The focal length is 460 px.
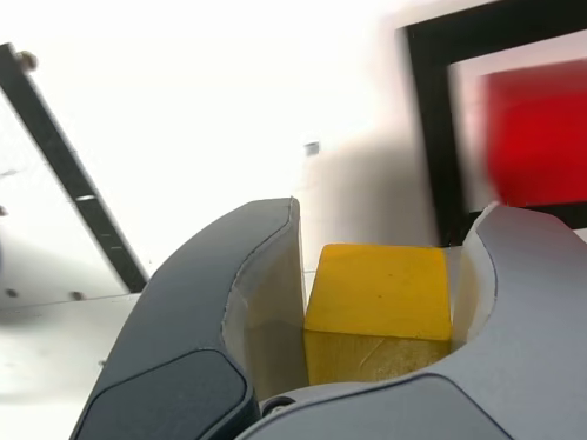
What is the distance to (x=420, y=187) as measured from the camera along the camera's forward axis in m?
0.215

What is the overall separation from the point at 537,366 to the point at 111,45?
0.210 m

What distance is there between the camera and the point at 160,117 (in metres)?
0.221

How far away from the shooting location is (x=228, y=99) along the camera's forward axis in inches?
8.29

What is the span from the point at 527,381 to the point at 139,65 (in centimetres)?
20.2

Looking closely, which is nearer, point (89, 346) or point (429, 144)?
point (429, 144)

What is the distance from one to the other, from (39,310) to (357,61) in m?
0.267

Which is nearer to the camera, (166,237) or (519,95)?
(519,95)

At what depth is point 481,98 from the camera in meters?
0.190

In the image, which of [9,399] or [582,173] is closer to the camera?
[582,173]

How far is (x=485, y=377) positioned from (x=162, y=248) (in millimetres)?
227

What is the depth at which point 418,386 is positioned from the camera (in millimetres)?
60

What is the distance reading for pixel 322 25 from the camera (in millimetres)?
187

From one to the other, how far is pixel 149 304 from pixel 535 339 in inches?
2.60

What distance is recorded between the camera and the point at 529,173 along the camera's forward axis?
0.515 ft

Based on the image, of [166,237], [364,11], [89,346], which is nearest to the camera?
[364,11]

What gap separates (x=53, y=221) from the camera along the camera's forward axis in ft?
0.880

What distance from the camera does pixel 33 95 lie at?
0.227 meters

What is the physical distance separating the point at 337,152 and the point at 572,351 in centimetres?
16.0

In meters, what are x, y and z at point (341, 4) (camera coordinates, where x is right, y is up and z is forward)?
(0.019, 0.084, 0.182)

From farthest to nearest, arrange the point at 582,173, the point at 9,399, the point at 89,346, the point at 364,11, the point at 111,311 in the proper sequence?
1. the point at 9,399
2. the point at 89,346
3. the point at 111,311
4. the point at 364,11
5. the point at 582,173

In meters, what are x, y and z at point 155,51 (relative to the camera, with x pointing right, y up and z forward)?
(-0.060, 0.074, 0.205)

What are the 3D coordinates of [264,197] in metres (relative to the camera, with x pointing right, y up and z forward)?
(-0.015, 0.011, 0.233)
